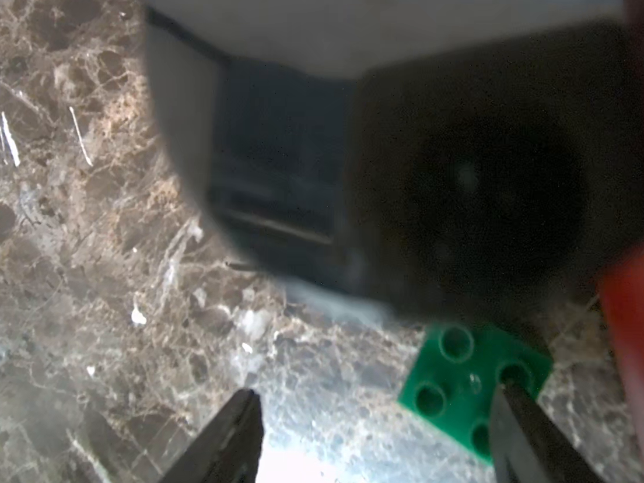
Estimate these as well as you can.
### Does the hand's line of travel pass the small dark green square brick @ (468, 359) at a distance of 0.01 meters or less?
no

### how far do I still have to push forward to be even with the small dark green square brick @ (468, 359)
1.2 centimeters

